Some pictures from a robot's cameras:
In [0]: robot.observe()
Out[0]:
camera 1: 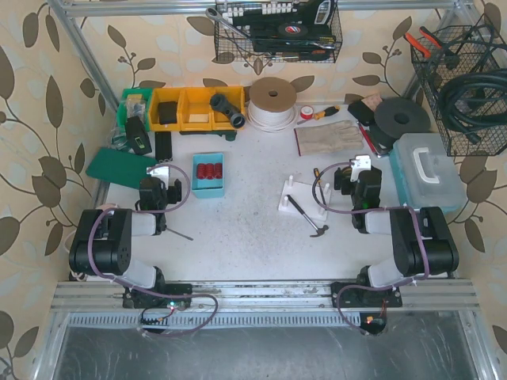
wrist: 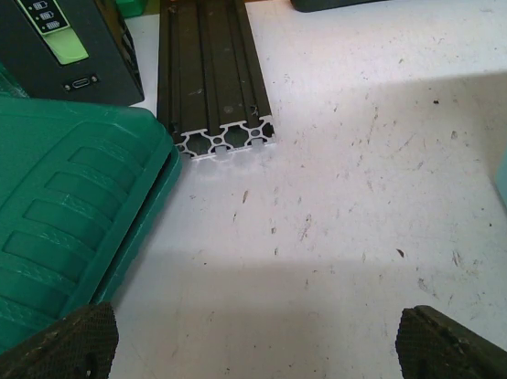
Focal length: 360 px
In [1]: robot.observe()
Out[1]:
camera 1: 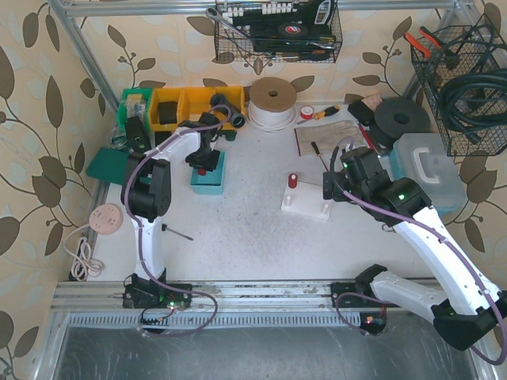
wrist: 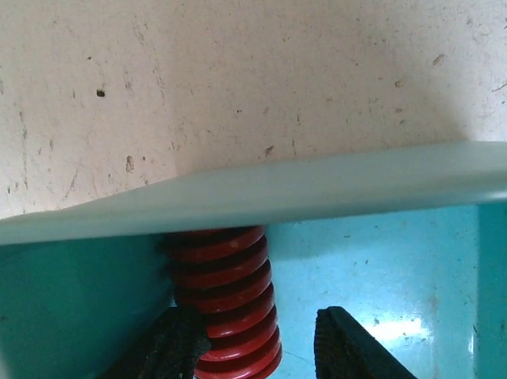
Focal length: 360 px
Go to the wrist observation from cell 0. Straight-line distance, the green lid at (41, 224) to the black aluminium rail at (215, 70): 0.13 meters.
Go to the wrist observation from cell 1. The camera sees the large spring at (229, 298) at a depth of 0.09 meters.
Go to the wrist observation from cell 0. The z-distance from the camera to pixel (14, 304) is 0.11 meters.
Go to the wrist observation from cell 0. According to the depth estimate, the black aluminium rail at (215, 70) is 0.21 meters from the camera.
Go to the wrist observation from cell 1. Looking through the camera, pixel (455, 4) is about 0.09 meters away.
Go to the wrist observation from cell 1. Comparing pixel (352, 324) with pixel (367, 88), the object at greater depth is pixel (367, 88).
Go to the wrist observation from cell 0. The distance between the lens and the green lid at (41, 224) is 0.12 meters.
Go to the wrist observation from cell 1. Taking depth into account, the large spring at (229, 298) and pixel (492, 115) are 0.09 meters apart.
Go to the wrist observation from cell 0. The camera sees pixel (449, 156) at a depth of 0.17 meters.
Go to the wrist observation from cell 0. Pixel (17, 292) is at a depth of 0.11 meters.
